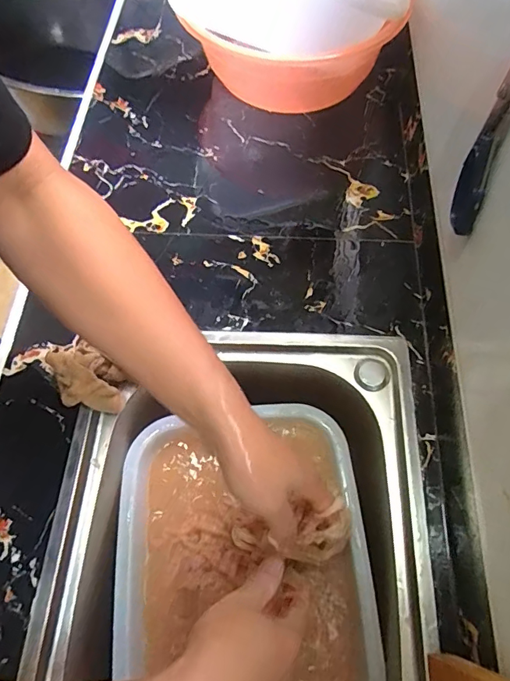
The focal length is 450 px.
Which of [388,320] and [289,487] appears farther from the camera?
[388,320]

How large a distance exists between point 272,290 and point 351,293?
94 mm

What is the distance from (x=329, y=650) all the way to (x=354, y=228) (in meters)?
0.475

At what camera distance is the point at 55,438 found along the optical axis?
2.506 ft

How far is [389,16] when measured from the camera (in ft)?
1.700

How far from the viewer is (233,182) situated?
62.5 cm

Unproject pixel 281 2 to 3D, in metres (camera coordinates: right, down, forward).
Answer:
(0.048, -0.565, 0.773)

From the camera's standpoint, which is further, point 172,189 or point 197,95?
point 197,95

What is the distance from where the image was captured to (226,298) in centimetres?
53.8

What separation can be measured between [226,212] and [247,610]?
461 millimetres

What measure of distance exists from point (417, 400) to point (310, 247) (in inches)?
9.06

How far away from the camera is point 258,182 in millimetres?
623

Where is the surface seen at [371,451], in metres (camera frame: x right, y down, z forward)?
(0.126, 0.119, 0.468)

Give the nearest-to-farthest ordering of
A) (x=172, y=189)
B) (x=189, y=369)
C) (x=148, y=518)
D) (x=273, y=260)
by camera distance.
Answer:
1. (x=189, y=369)
2. (x=148, y=518)
3. (x=273, y=260)
4. (x=172, y=189)

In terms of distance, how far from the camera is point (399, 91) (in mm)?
638

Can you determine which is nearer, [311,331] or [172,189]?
[311,331]

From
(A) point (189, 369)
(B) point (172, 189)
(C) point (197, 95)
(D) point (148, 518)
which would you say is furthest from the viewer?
(C) point (197, 95)

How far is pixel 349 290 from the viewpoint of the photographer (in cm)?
53.4

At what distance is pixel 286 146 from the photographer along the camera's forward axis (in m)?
0.647

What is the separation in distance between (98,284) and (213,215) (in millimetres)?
300

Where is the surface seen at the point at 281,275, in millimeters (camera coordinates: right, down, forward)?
(34, -79, 550)

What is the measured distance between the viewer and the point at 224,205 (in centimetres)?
60.6

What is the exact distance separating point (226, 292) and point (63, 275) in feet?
0.760
